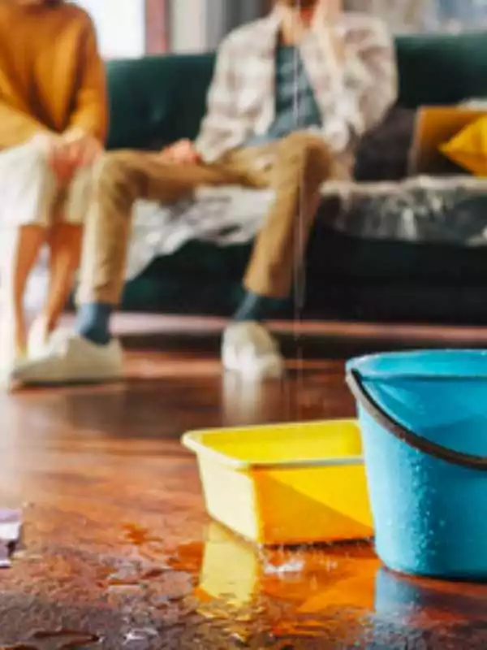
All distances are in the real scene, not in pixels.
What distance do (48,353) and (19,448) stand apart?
0.86 m

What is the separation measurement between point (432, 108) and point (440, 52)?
155 mm

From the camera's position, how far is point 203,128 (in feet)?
10.3

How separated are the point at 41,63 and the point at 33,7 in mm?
131

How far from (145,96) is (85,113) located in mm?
190

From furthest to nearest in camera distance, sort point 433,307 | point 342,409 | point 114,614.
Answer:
1. point 433,307
2. point 342,409
3. point 114,614

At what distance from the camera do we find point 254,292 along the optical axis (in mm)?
2990

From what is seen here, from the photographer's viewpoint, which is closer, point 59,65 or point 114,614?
point 114,614

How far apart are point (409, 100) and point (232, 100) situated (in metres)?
0.43

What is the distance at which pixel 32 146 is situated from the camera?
117 inches

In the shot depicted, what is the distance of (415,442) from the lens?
1232 mm

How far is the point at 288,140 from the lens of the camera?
3.03 metres

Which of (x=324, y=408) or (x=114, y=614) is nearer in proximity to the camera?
(x=114, y=614)

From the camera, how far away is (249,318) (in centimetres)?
299

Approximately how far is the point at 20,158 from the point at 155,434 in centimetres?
108

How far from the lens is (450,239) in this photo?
2.93 meters

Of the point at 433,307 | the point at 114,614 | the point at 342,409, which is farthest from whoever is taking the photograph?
the point at 433,307

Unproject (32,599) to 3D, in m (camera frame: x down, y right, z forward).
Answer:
(0.25, -0.19, 1.21)

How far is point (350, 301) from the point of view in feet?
9.90

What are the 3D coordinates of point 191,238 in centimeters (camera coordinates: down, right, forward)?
(-20, -12, 306)

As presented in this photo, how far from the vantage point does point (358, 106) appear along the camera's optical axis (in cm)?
311

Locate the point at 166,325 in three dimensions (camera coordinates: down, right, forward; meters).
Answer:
(0.00, -0.19, 3.23)

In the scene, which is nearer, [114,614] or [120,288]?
[114,614]
